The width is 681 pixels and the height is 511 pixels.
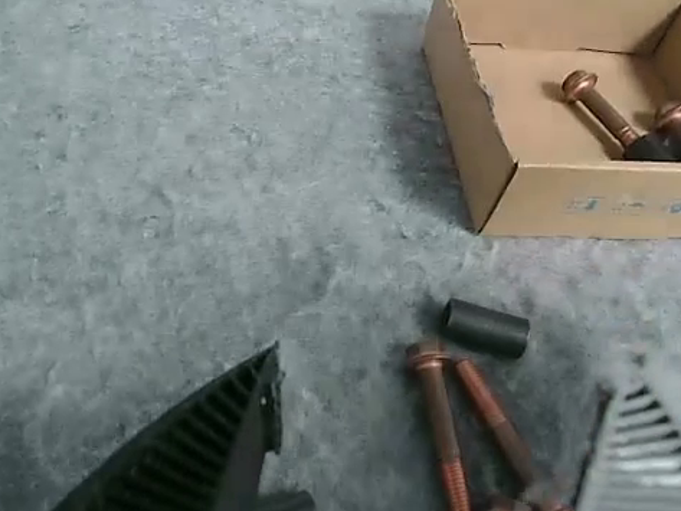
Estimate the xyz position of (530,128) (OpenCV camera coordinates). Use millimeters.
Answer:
(106, -70, 366)

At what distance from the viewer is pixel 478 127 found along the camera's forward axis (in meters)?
0.310

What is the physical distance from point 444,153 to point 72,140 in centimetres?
18.8

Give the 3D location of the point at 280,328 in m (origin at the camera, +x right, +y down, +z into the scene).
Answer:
(-0.025, 0.030, 0.268)

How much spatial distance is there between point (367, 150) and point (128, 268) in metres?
0.137

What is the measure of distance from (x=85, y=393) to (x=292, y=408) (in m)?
0.078

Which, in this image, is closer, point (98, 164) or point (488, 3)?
point (98, 164)

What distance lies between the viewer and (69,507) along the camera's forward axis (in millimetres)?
84

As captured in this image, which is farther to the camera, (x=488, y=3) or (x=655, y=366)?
(x=488, y=3)

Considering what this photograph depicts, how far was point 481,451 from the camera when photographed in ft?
0.824

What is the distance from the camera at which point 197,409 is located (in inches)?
4.29

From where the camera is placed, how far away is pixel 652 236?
0.328m

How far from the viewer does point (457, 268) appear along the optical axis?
0.988 feet

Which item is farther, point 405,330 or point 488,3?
point 488,3

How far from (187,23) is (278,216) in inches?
5.94

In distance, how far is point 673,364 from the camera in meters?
0.287

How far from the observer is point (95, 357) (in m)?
0.249
